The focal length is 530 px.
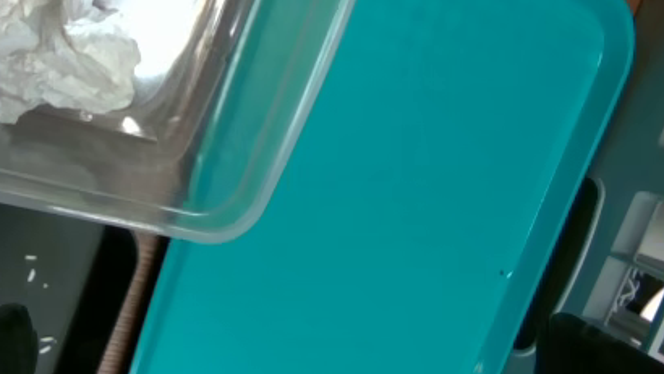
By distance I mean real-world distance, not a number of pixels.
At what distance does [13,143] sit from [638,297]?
0.411 m

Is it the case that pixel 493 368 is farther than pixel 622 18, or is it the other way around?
pixel 493 368

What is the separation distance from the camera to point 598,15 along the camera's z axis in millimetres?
398

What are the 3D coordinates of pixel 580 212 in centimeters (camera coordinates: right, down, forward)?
(19.3, 1.9, 42.9)

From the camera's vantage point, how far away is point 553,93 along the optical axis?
403 mm

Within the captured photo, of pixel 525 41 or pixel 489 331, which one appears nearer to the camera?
pixel 525 41

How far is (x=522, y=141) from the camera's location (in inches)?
15.90

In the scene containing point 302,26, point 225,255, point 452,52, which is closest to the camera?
point 302,26

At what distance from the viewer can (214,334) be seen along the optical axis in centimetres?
32.1

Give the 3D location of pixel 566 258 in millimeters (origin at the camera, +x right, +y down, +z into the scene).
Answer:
(181, 54, 430)

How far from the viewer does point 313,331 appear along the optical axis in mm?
360

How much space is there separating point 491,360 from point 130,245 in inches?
12.37

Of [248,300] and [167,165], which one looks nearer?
[167,165]

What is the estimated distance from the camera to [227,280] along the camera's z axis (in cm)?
31.4

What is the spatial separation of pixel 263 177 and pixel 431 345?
284 mm

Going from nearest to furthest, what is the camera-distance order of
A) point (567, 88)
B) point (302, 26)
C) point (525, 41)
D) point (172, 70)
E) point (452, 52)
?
point (302, 26), point (172, 70), point (452, 52), point (525, 41), point (567, 88)

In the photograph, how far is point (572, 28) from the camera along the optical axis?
39.3cm

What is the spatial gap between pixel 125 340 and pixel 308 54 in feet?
0.661

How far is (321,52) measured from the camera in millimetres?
185

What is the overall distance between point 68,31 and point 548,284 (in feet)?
1.285

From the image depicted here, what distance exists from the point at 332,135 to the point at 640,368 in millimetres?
253

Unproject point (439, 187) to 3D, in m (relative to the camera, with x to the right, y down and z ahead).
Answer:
(0.074, -0.001, 0.376)

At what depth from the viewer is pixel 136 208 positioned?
0.570ft
